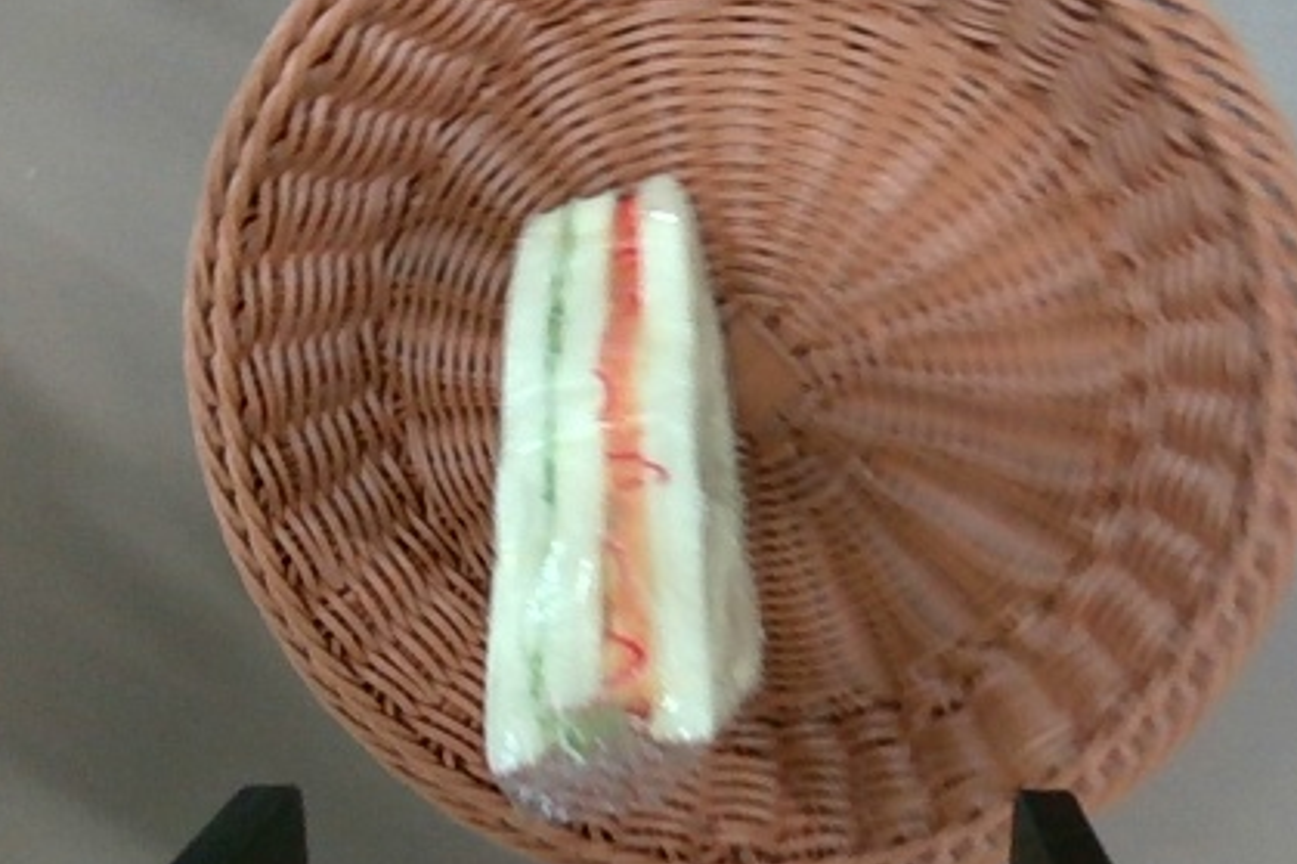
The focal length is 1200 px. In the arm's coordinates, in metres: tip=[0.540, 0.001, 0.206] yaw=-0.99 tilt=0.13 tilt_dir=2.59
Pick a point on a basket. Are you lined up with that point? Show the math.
Basket: pixel (1122, 252)
Where the gripper would land: (792, 455)
Gap right in the picture ≈ 0.089 m
Gap up in the picture ≈ 0.059 m
Picture right, in the arm's axes = (cos(yaw), sin(yaw)) = (cos(-0.99), sin(-0.99)) = (0.549, -0.836)
Picture up, in the arm's axes = (-sin(yaw), cos(yaw)) = (0.836, 0.549)
Move = gap right · picture right + gap up · picture up = 0.089 · (0.549, -0.836) + 0.059 · (0.836, 0.549) = (0.098, -0.042) m
Target = tip + move = (0.540, 0.001) + (0.098, -0.042) = (0.638, -0.041) m
Distance to move = √(0.098² + (-0.042)²) = 0.107 m
Lined up (within 0.02 m)? 0.107 ≥ 0.02, so no
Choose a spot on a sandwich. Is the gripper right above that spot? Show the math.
Sandwich: pixel (617, 493)
Where the gripper would land: (792, 455)
Gap right in the picture ≈ -0.033 m
Gap up in the picture ≈ 0.011 m (measured parallel to the ground, though from here the point appears below the landing spot)
Picture right, in the arm's axes = (cos(yaw), sin(yaw)) = (cos(-0.99), sin(-0.99)) = (0.549, -0.836)
Picture up, in the arm's axes = (-sin(yaw), cos(yaw)) = (0.836, 0.549)
Move = gap right · picture right + gap up · picture up = -0.033 · (0.549, -0.836) + 0.011 · (0.836, 0.549) = (-0.009, 0.034) m
Target = tip + move = (0.540, 0.001) + (-0.009, 0.034) = (0.531, 0.035) m
Distance to move = √((-0.009)² + 0.034²) = 0.035 m
Lined up (within 0.02 m)? 0.035 ≥ 0.02, so no
